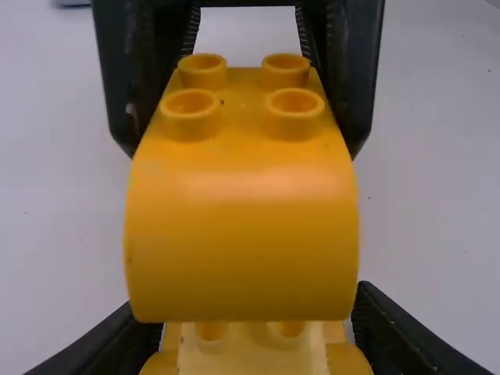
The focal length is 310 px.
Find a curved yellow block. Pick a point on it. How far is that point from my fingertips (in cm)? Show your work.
Where the fingertips would meet: at (258, 301), depth ~ 9.5 cm
Curved yellow block: at (243, 235), depth ~ 4.2 cm
Forward = object depth - fingertip depth = 4.2 - 9.5 = -5.3 cm
Right of the fingertips ~ -0.2 cm
Down from the fingertips ~ -2.8 cm
Distance = sqrt(forward**2 + right**2 + down**2) = sqrt((-5.3)**2 + (-0.2)**2 + (-2.8)**2) = 6.0 cm
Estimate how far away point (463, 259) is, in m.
0.120
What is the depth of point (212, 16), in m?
0.321
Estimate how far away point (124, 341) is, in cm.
6.1
